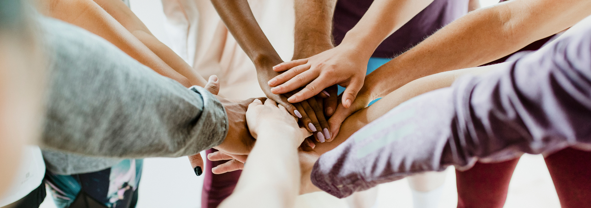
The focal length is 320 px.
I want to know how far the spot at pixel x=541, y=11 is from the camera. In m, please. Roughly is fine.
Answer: The camera is 0.68 m from the spot at pixel x=541, y=11.
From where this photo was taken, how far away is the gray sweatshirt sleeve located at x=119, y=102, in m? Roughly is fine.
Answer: It's roughly 0.46 m from the lens.
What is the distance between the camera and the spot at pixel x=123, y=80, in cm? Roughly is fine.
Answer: The spot at pixel x=123, y=80 sits about 46 cm away.
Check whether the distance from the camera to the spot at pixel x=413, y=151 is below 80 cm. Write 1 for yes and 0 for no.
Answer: 1
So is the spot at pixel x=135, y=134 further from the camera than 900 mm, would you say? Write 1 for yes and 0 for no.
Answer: 0
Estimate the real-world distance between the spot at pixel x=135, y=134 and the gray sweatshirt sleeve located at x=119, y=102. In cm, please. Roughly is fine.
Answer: roughly 6 cm
